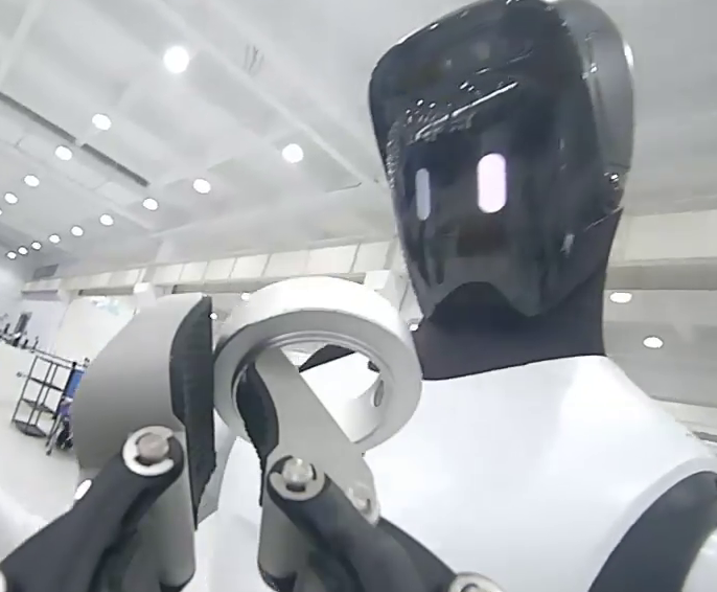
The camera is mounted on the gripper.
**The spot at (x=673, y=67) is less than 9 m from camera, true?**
yes

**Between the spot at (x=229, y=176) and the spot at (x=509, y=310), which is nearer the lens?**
spot at (x=509, y=310)

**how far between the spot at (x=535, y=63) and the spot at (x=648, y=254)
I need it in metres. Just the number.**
5.61

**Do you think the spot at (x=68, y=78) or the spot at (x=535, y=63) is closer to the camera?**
spot at (x=535, y=63)

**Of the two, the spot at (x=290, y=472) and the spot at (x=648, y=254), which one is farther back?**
spot at (x=648, y=254)

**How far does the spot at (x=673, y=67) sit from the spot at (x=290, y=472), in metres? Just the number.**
4.91

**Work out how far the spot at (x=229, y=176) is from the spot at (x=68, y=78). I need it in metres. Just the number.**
2.24

